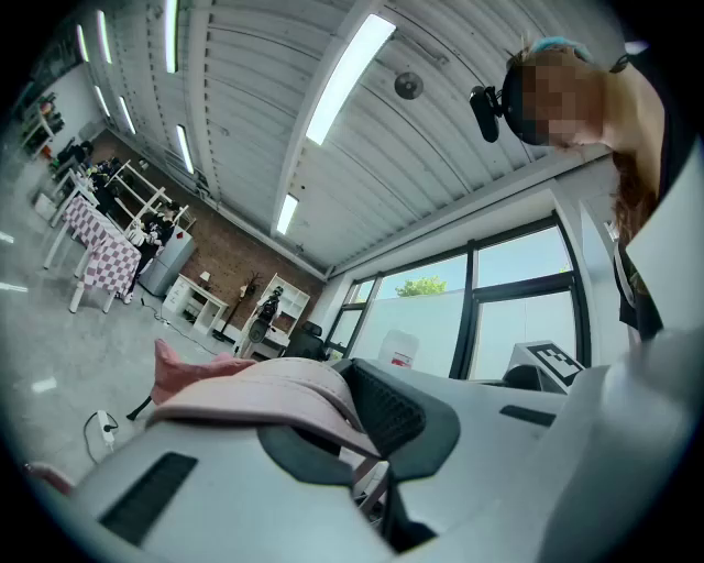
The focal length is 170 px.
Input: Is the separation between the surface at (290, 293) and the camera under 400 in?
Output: Yes
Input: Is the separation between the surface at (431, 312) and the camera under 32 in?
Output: No
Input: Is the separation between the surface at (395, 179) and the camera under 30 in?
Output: No
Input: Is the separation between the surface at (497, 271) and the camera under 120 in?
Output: Yes
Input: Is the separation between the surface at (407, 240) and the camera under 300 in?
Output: Yes
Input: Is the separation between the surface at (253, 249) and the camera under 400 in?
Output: Yes
